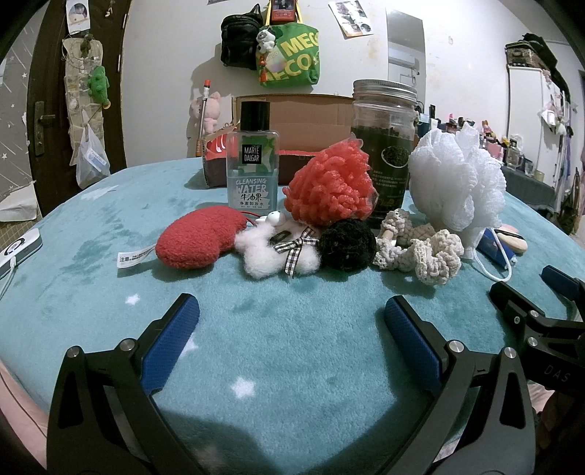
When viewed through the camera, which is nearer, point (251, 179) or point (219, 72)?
point (251, 179)

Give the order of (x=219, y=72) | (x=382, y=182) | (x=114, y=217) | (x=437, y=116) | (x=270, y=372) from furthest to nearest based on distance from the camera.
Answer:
(x=437, y=116) > (x=219, y=72) > (x=114, y=217) > (x=382, y=182) > (x=270, y=372)

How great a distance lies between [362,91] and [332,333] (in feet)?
0.555

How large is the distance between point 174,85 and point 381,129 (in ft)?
4.656

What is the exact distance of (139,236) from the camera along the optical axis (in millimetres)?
169

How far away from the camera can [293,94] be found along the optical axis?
0.438 meters

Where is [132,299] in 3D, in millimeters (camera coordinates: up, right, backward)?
(-39, -94, -106)

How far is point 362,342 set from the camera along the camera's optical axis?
9.1 centimetres

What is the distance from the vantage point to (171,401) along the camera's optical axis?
60mm

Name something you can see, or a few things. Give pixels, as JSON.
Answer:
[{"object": "teal table", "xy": [91, 299]}]

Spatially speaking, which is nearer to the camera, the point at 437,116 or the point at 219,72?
the point at 219,72

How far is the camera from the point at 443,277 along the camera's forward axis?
10.5cm

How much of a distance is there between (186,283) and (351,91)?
4.493 ft

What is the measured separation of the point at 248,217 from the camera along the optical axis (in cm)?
19.4

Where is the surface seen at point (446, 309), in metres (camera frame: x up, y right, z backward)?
(-0.044, 0.091, -0.103)

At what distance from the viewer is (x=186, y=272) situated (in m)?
0.132

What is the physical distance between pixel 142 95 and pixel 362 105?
154.3 centimetres

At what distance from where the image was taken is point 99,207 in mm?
232
